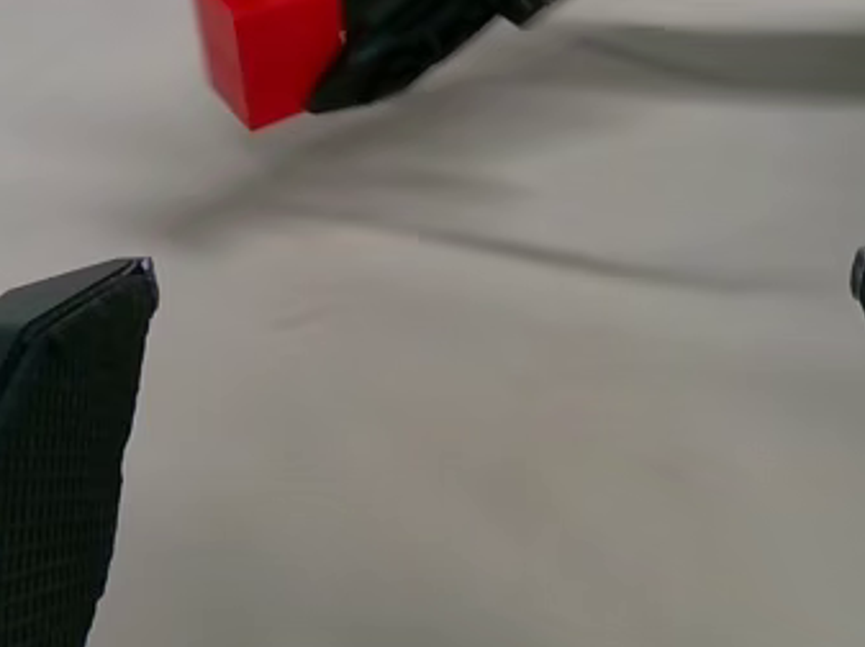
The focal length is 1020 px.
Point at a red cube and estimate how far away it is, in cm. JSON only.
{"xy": [268, 6], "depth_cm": 26.4}
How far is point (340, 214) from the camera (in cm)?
30.5
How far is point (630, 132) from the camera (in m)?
0.33
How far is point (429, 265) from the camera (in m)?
0.28
